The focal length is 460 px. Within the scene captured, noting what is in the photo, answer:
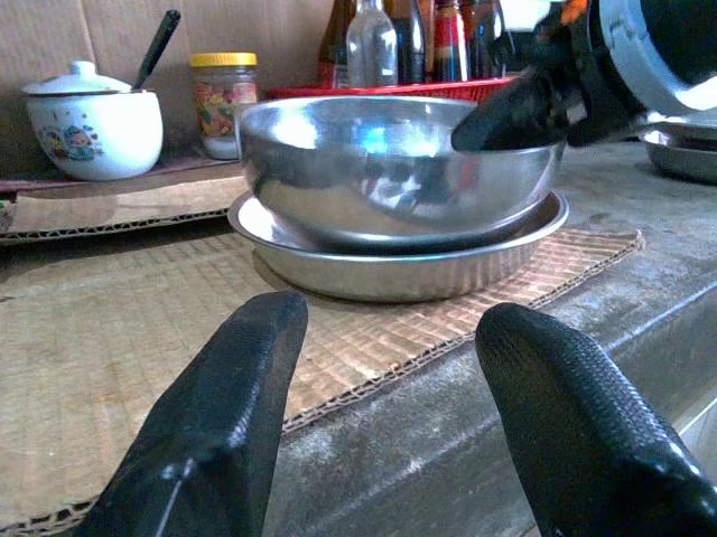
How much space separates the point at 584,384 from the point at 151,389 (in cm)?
12.8

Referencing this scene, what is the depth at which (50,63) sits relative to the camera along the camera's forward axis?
478mm

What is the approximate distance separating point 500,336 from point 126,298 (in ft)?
0.58

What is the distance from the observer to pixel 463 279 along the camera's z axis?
0.18 m

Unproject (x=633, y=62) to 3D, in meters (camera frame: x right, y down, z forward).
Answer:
(0.099, -0.075, 0.165)

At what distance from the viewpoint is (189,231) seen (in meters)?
0.29

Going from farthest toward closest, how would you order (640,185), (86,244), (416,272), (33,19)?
(33,19) > (640,185) > (86,244) > (416,272)

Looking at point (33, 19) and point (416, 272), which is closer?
point (416, 272)

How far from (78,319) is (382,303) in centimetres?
12.7

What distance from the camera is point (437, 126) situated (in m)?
0.28

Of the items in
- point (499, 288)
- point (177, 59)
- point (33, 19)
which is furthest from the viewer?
point (177, 59)

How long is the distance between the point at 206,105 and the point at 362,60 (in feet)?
0.59

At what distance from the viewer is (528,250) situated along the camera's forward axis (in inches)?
7.63

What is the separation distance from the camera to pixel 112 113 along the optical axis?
0.42 m

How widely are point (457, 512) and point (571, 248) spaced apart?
151mm

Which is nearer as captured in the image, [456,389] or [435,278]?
[456,389]

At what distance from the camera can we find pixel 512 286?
0.661 feet

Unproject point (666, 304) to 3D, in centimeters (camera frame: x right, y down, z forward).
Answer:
(13.3, 1.6, 19.9)

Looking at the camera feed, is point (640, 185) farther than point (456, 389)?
Yes

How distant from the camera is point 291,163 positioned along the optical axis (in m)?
0.17

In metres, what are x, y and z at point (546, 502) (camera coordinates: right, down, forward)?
(0.030, 0.038, 0.073)

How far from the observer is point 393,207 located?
0.17 m

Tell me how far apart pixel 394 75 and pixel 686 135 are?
0.29 meters
